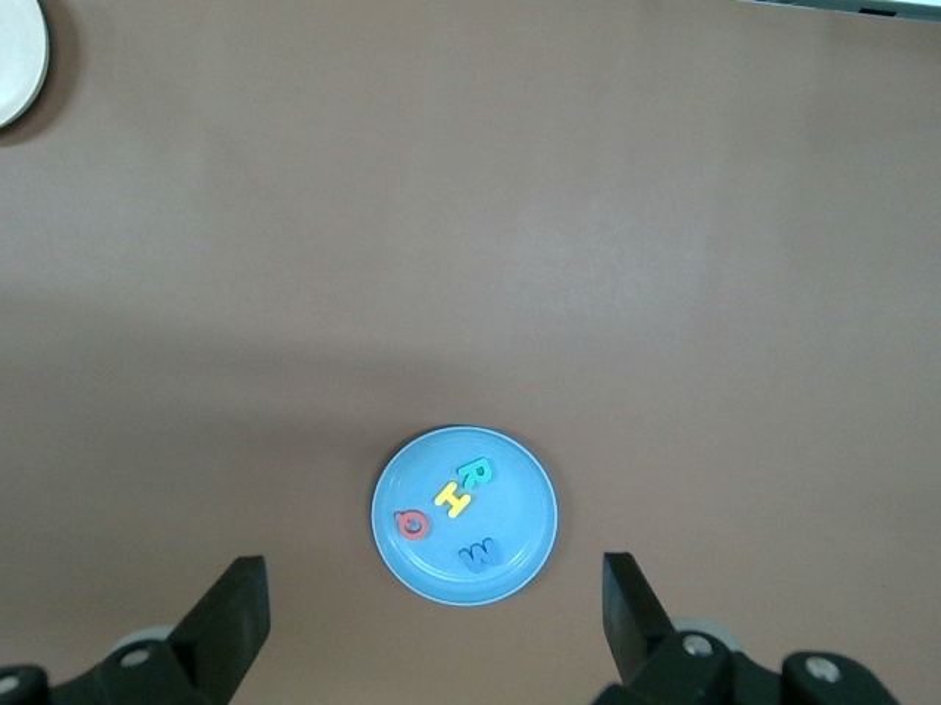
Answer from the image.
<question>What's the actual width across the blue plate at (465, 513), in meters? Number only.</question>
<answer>0.196</answer>
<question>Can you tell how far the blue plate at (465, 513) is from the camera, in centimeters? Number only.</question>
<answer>62.1</answer>
